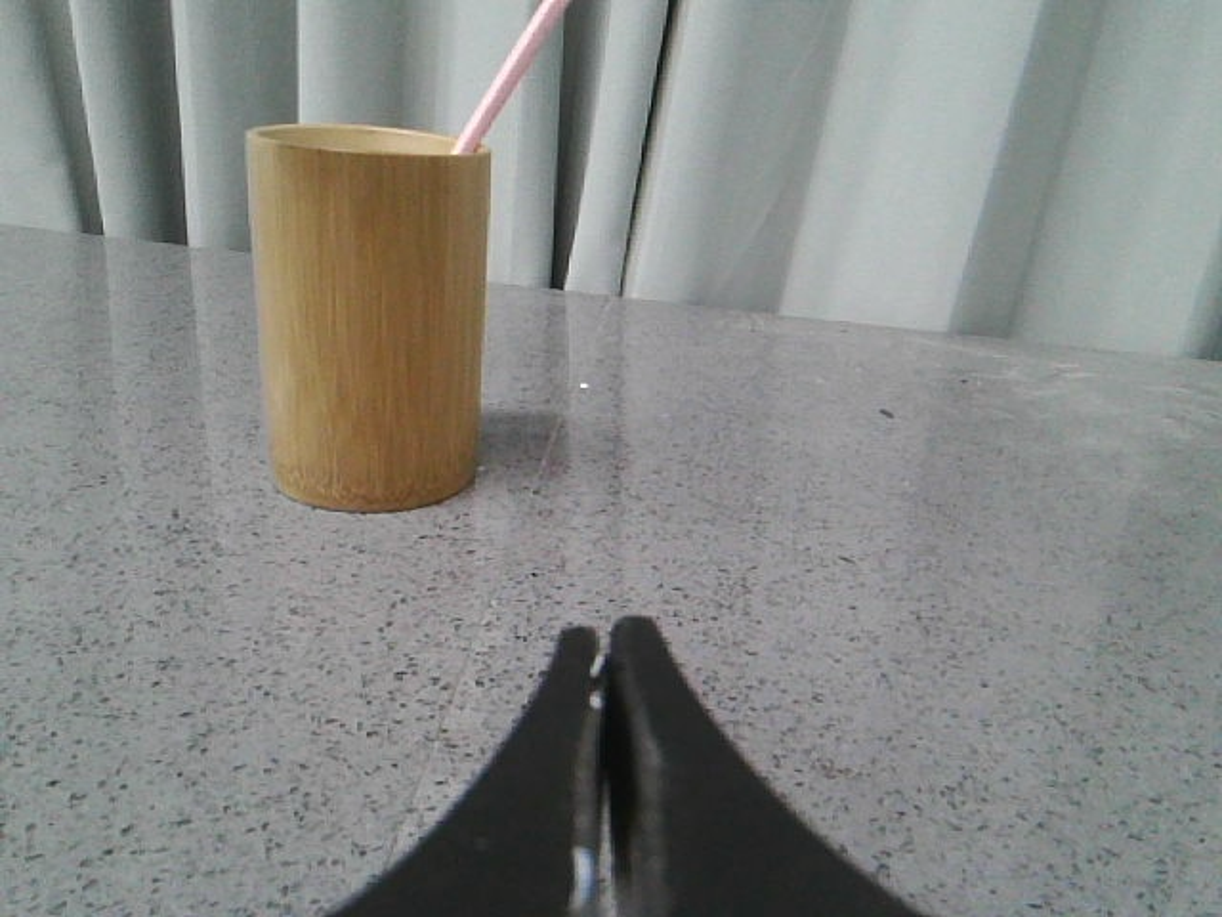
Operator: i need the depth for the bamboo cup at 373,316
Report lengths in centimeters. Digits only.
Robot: 31.3
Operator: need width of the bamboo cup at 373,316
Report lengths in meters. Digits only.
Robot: 0.076
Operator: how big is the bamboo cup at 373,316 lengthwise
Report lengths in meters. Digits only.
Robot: 0.147
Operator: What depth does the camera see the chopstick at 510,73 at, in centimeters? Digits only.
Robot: 34.3
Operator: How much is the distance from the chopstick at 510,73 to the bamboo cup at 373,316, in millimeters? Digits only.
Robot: 105
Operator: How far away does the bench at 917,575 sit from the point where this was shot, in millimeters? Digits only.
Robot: 338
